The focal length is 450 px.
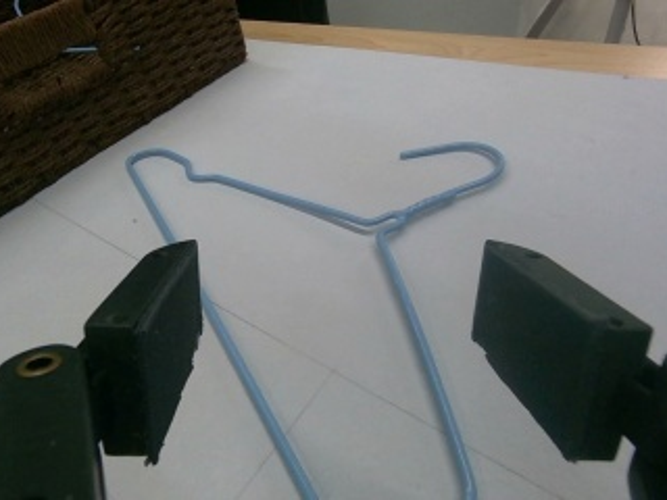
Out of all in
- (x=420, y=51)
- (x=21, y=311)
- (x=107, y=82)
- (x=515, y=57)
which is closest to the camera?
(x=21, y=311)

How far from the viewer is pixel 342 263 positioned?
24.1 cm

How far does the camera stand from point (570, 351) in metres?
0.08

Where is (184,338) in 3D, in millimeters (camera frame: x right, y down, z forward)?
(-29, 17, 86)

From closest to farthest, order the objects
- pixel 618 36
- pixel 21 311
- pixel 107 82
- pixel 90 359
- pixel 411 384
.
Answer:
pixel 90 359 < pixel 411 384 < pixel 21 311 < pixel 107 82 < pixel 618 36

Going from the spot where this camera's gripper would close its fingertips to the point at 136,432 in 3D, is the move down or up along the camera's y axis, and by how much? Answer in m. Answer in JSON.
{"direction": "down", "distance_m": 0.022}

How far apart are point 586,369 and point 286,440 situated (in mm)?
132

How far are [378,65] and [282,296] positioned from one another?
26.3 cm

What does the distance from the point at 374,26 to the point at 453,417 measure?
6.207 ft

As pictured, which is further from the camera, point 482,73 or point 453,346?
point 482,73

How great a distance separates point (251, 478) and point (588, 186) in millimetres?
226

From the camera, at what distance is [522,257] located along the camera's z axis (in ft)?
0.31

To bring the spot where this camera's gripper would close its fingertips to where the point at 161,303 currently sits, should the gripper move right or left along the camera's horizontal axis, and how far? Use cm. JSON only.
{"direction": "left", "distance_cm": 2.9}

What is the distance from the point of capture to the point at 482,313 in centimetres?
10.4

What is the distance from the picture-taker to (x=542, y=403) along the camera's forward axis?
8.4 centimetres

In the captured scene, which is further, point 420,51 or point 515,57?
point 420,51

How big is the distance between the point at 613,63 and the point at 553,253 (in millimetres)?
251

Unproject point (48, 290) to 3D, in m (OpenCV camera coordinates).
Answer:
(-0.170, 0.024, 0.258)

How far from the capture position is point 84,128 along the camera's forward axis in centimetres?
35.1

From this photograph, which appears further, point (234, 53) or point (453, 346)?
point (234, 53)

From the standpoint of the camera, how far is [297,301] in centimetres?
22.8

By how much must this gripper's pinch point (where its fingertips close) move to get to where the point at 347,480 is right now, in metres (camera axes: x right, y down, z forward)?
(0.005, 0.078, 0.053)

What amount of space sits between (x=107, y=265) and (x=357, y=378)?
171 mm

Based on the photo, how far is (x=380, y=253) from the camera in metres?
0.24

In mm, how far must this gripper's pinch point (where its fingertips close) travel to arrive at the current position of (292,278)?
128

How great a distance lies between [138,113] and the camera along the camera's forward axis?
0.38 m

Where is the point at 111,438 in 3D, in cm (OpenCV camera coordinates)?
(-3.5, 3.0, 6.9)
